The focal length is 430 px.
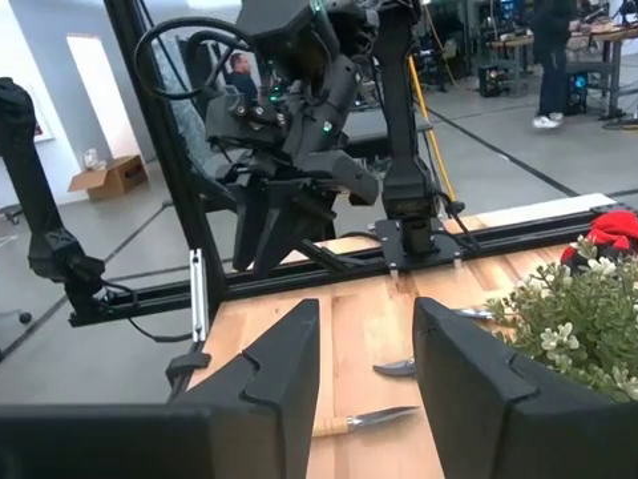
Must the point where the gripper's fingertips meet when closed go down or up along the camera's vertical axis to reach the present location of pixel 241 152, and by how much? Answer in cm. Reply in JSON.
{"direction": "up", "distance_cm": 10.0}

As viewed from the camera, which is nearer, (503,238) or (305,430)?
(305,430)

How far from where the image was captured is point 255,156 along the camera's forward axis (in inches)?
14.48

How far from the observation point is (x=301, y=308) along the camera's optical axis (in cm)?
9.4

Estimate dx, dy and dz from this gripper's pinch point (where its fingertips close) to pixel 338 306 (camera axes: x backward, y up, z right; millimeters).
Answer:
(-571, -87, 18)

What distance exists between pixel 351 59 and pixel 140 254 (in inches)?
138.30

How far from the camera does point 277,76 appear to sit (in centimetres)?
34.8

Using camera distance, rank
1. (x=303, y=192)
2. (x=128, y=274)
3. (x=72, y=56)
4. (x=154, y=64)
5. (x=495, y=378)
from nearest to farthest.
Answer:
(x=495, y=378) → (x=303, y=192) → (x=154, y=64) → (x=128, y=274) → (x=72, y=56)

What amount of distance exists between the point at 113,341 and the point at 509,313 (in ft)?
8.239

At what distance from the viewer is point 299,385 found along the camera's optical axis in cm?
7.0

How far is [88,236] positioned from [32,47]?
8.307ft

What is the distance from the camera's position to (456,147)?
462.0cm

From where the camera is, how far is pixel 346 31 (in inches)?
14.90

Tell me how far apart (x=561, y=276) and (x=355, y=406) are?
11.22 inches

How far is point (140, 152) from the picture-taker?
20.065ft

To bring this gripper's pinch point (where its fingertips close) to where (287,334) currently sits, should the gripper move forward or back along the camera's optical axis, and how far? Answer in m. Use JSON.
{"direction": "back", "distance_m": 0.028}

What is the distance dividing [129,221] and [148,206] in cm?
43.4

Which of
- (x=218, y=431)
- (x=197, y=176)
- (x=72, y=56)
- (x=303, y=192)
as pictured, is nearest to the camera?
(x=218, y=431)

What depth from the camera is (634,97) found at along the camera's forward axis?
4.446 metres

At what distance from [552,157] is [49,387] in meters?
3.992

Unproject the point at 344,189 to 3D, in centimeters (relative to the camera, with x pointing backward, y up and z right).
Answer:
(-31.6, 3.6, 1.9)

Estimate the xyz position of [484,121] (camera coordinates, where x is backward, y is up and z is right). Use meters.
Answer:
(-5.258, 1.450, 2.044)

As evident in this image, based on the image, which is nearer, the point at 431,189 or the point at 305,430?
the point at 305,430

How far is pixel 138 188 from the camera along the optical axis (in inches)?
225.70

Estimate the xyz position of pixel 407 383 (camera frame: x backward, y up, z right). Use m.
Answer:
(-0.499, -0.168, 0.104)

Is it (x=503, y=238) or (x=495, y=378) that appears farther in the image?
(x=503, y=238)

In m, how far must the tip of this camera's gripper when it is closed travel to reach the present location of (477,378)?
0.040
